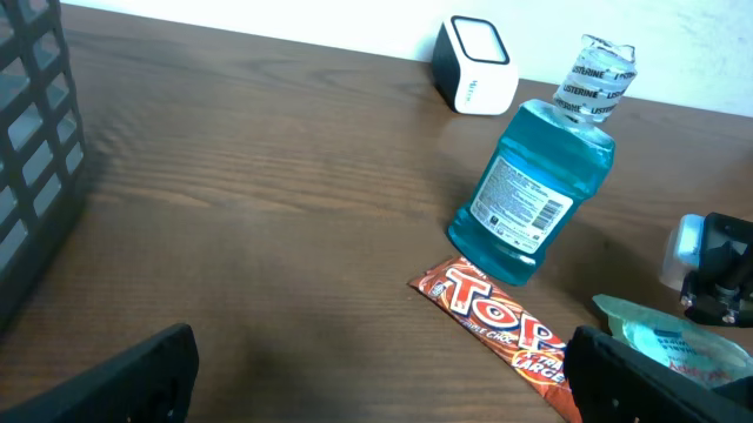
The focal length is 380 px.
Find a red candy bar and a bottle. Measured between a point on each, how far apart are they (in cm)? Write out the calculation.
Red candy bar: at (453, 283), depth ≈ 27.4 cm
Bottle: at (553, 159), depth ≈ 23.8 cm
Difference in the image plane ≈ 10.1 cm
Depth difference = 27.4 − 23.8 = 3.6 cm
Distance = √(difference in the image plane² + depth difference²) = √(10.1² + 3.6²) = 10.7 cm
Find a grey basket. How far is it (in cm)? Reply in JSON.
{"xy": [42, 158], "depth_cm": 20.2}
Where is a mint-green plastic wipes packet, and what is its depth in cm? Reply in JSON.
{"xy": [694, 351], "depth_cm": 26.0}
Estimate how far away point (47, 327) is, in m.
0.209
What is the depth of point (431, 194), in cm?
36.8
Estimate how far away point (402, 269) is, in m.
0.295
